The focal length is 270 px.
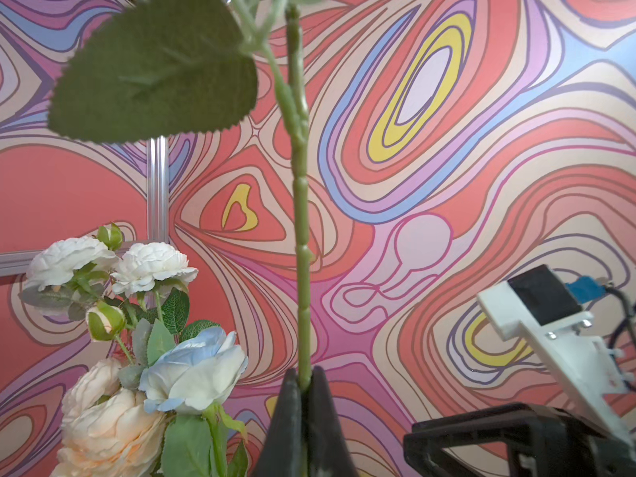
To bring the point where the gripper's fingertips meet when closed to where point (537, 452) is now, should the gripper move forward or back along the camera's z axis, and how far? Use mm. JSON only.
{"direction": "forward", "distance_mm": 53}

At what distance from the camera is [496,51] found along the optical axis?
419mm

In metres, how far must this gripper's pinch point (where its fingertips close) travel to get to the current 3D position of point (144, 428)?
0.167

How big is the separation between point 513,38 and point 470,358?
18.34 inches

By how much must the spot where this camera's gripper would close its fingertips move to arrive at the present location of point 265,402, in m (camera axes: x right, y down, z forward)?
(-0.107, 0.284, 0.483)

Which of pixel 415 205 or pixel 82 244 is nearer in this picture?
pixel 82 244

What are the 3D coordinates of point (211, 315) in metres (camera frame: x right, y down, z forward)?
(-0.247, 0.166, 0.602)

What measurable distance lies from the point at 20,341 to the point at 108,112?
575mm

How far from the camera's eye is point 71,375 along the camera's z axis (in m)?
0.473

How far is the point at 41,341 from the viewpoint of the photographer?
1.402ft

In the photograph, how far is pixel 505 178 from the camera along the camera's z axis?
43.0 centimetres

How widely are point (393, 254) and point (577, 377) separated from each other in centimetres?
32.1

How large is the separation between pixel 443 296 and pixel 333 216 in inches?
8.89

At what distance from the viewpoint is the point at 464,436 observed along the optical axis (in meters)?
0.174

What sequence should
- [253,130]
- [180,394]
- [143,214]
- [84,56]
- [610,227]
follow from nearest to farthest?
[84,56]
[180,394]
[610,227]
[253,130]
[143,214]

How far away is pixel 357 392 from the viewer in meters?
0.517

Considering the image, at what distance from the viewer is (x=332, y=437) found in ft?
0.214

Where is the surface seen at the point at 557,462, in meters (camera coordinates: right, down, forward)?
(0.119, 0.105, 0.144)

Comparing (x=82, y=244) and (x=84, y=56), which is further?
(x=82, y=244)

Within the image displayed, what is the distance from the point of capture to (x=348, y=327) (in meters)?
0.512

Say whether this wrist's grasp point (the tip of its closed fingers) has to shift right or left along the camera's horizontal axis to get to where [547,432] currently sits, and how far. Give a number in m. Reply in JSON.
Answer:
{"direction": "right", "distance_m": 0.126}

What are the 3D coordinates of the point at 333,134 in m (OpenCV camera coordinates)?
(0.027, -0.179, 0.493)

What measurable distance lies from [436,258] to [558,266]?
16.4cm

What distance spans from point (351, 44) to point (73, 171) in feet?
1.819

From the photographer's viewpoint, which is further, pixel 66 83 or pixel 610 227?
pixel 610 227

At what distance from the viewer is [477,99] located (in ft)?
1.413

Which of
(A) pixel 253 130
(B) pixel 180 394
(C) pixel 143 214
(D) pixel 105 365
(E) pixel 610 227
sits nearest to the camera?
(B) pixel 180 394
